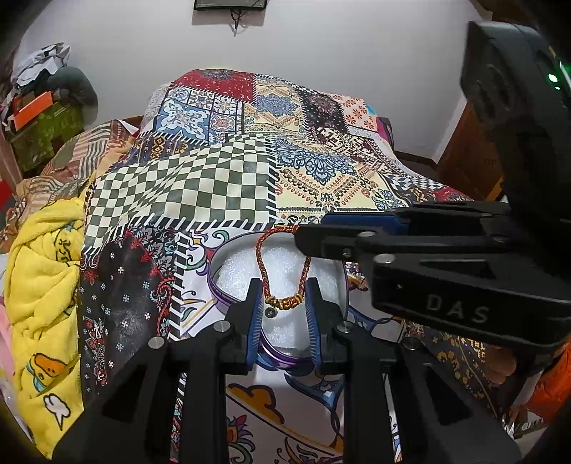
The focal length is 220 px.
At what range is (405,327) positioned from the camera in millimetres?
166

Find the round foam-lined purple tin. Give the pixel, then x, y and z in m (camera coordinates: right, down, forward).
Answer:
(218,286), at (-0.045, 0.037, 0.138)

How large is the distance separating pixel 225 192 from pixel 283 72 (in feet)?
4.276

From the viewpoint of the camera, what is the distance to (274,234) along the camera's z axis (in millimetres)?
161

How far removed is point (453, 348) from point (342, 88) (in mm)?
1568

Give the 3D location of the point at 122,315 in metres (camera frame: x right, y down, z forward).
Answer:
(-0.133, 0.069, 0.130)

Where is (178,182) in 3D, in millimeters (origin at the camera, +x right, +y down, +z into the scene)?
(-105, -46, 192)

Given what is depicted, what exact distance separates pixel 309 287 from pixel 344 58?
1.537 m

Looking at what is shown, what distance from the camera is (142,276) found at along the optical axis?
0.152 meters

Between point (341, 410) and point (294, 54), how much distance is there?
1501mm

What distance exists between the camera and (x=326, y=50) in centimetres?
101.6

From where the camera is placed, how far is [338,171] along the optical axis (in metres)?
0.258

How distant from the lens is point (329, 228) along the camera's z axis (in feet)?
0.366

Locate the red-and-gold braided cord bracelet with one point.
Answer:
[284,271]

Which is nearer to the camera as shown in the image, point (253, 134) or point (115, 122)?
point (253, 134)

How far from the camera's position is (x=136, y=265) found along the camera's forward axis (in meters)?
0.151

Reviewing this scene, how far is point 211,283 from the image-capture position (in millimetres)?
135

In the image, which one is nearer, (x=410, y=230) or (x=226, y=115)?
(x=410, y=230)

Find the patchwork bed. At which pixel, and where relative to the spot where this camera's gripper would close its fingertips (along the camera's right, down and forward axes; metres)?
(200, 193), offset (-0.081, -0.070, 0.064)

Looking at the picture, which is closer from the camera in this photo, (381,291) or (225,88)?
(381,291)
